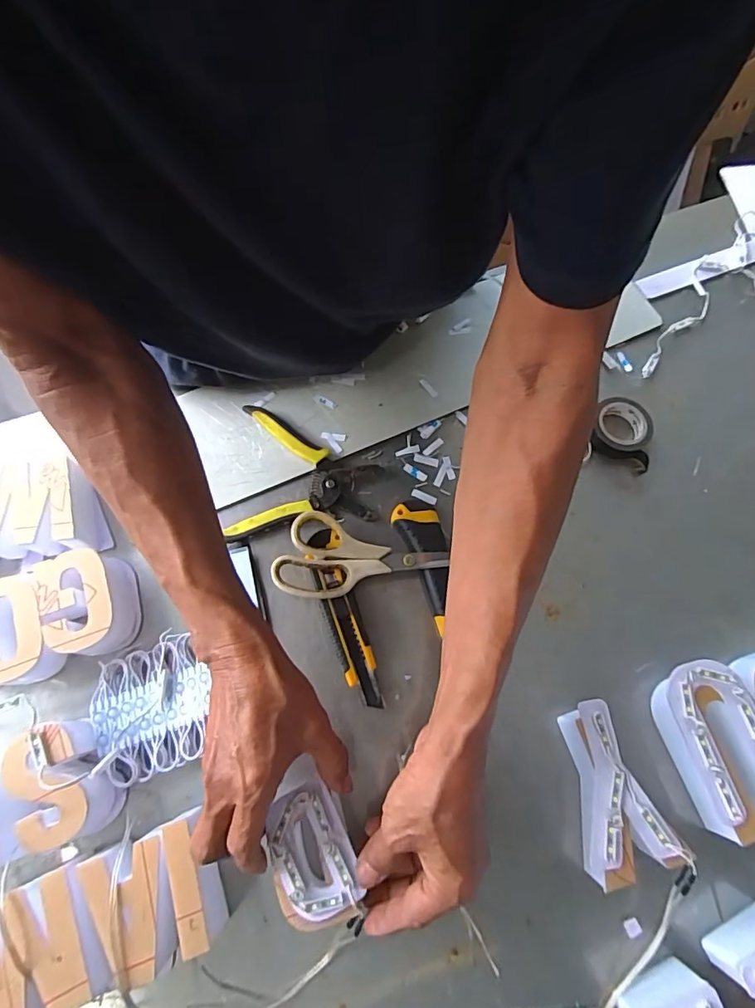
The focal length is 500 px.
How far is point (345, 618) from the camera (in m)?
0.430
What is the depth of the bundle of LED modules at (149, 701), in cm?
41.3
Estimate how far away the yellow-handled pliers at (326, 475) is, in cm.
49.4
